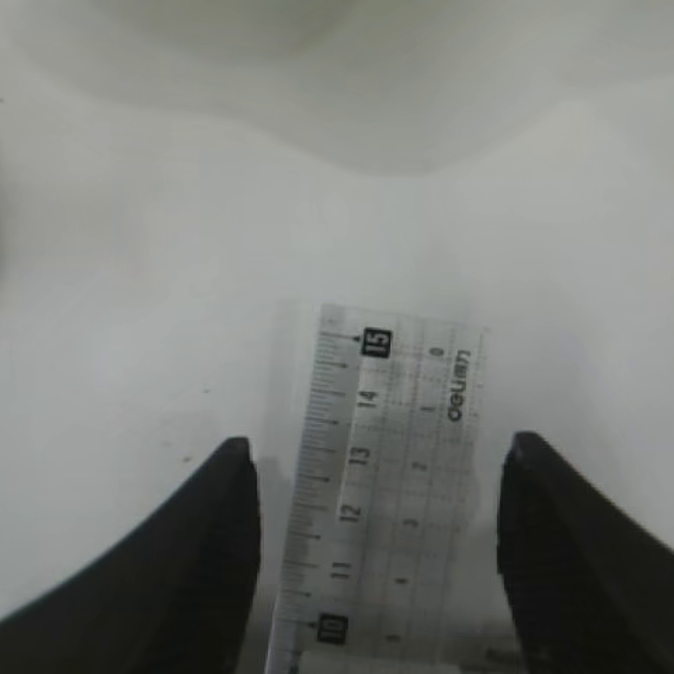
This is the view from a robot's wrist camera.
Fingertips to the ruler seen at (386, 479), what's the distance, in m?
0.01
